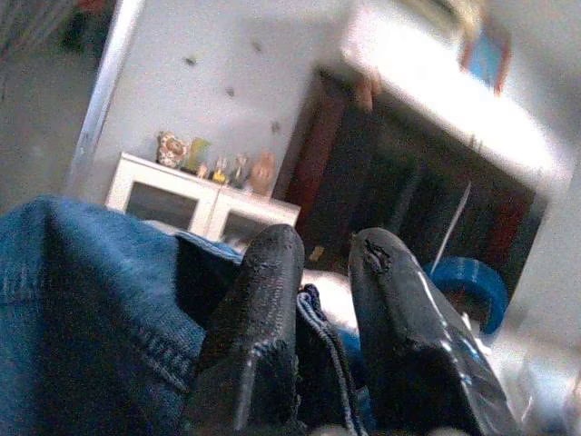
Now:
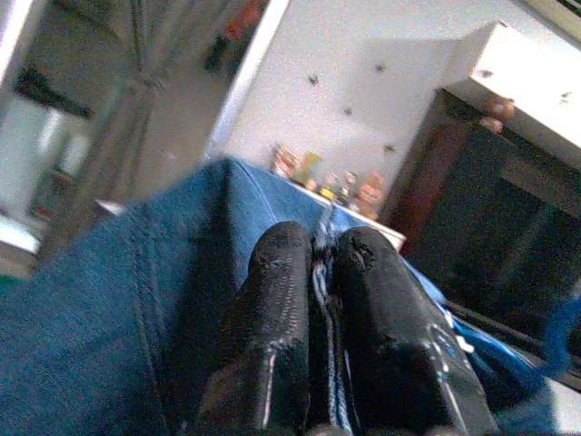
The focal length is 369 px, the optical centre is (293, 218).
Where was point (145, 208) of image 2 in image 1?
out of view
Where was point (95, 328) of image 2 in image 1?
out of view
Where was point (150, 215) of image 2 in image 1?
out of view
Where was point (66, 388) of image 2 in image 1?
out of view
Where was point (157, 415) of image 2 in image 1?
on the gripper
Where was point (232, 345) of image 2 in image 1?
on the gripper
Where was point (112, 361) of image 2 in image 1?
out of view
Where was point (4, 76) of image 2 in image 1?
out of view
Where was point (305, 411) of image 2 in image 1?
on the gripper
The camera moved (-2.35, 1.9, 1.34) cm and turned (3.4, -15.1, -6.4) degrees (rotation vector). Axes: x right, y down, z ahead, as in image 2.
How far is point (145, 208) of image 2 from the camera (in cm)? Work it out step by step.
Match in image 1: out of view, so can't triangulate
Depth ≈ 12.4 cm
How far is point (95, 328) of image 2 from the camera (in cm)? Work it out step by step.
Match in image 1: out of view, so can't triangulate
Depth ≈ 10.7 cm
